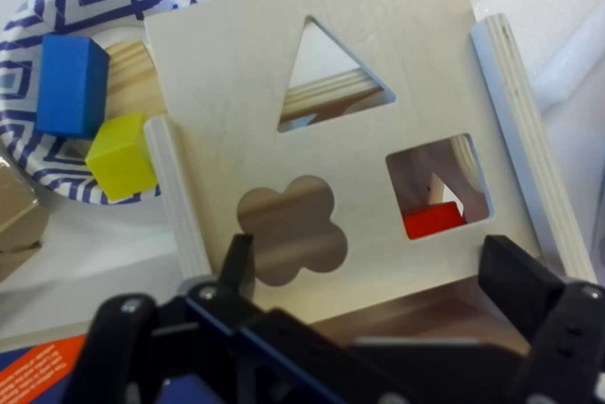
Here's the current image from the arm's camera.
- how far apart the cube @ 74,60 and the patterned plate @ 77,14
(1) 42 mm (2) 84 mm (3) 118 mm (4) 60 mm
- 1
- I need the length of the cube @ 74,60.
(1) 37 mm (2) 61 mm
- 2
- How far away does the patterned plate @ 77,14 sit from the point where this was shot?
(1) 146 mm (2) 78 mm (3) 274 mm
- 3
- What distance separates the cube @ 74,60 from the camera?
(1) 254 mm (2) 101 mm (3) 402 mm (4) 160 mm
- 1
